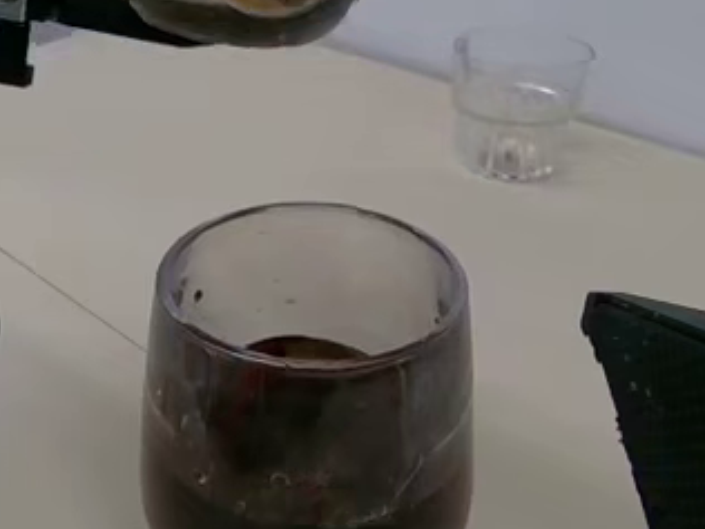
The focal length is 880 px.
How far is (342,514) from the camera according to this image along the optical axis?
176mm

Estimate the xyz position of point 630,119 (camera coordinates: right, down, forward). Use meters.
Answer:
(0.184, -0.099, 0.628)

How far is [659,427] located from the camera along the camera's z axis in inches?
3.72

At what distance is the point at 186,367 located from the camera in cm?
17.4

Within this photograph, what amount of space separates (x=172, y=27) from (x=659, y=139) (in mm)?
511

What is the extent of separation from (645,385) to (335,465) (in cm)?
8.7

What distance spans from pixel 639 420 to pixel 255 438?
0.090 meters

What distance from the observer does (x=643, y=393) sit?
3.83 inches

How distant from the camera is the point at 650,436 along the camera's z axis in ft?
0.315

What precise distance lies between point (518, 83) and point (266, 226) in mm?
376

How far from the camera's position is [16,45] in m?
0.201

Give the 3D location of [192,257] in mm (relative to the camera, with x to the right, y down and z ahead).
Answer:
(-37, -2, 199)

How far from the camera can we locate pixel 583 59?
22.19 inches

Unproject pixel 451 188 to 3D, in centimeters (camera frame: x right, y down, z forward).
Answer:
(5.9, -4.7, 55.8)

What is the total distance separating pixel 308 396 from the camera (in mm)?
168

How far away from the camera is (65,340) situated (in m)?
0.404
